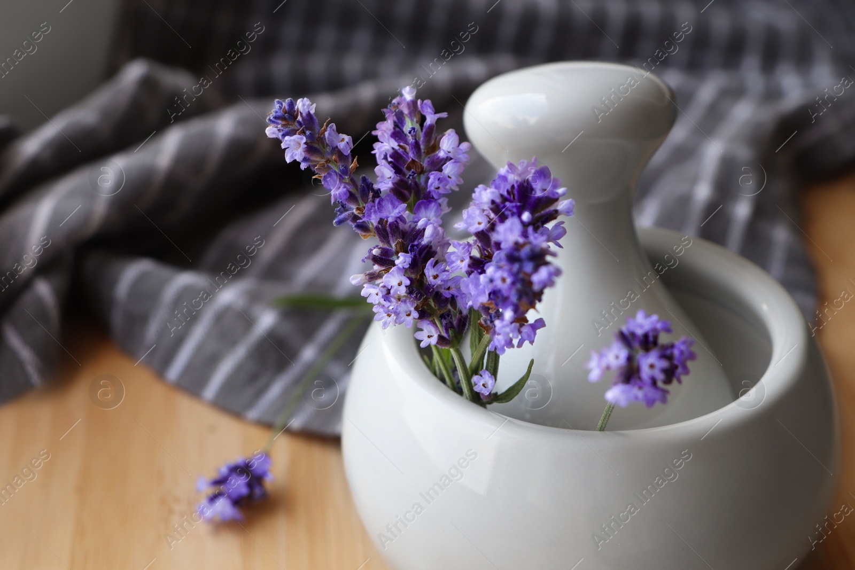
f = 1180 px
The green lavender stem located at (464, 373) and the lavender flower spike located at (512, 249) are 5.0 centimeters apart.
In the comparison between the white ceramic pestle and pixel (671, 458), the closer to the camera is pixel (671, 458).
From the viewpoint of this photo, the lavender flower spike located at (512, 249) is 20.8 centimeters away.
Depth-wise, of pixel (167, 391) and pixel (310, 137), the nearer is pixel (310, 137).
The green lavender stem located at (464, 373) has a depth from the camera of 25.1 centimeters.
